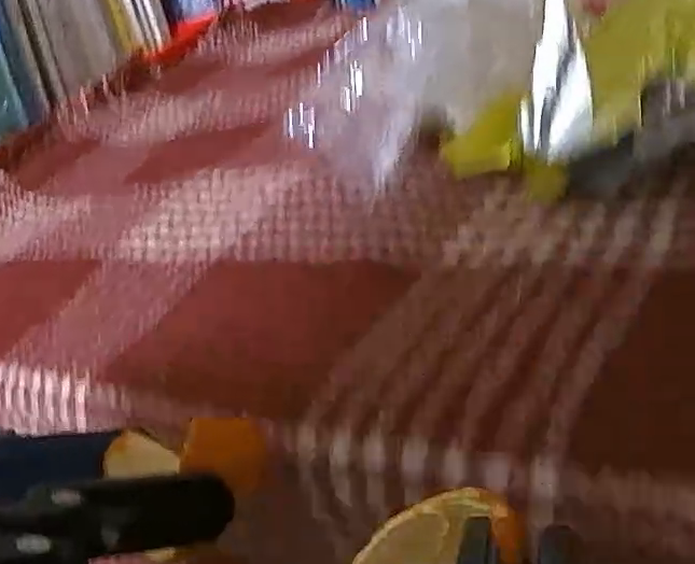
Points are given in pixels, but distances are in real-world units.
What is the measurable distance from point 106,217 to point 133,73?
1.054 ft

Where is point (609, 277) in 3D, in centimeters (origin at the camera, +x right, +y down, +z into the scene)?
(8.1, -0.2, 24.1)

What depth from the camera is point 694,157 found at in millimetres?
283

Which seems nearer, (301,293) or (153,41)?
(301,293)

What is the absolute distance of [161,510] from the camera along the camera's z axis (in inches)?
7.70

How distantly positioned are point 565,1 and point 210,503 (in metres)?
0.22

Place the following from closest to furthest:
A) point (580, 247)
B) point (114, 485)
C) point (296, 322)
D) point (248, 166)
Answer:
point (114, 485) < point (580, 247) < point (296, 322) < point (248, 166)

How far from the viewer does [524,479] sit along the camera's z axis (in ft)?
0.62

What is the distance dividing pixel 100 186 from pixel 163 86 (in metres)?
0.22

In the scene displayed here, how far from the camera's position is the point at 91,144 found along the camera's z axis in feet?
2.14

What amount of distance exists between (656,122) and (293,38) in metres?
0.57

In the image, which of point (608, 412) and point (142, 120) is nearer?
point (608, 412)

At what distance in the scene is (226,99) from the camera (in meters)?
0.62

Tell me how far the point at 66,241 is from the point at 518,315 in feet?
1.07

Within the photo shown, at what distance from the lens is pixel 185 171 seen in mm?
499

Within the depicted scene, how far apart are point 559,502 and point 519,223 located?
0.438ft

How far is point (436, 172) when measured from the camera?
35.5cm

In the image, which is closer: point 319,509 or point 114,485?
point 114,485

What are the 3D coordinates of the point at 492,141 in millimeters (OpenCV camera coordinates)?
(57, -57, 317)

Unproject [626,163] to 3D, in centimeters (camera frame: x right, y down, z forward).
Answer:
(8.9, -4.0, 24.7)

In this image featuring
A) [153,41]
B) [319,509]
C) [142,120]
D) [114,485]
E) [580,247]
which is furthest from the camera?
[153,41]

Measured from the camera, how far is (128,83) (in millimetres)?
749

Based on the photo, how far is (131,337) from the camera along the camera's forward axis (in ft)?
1.10
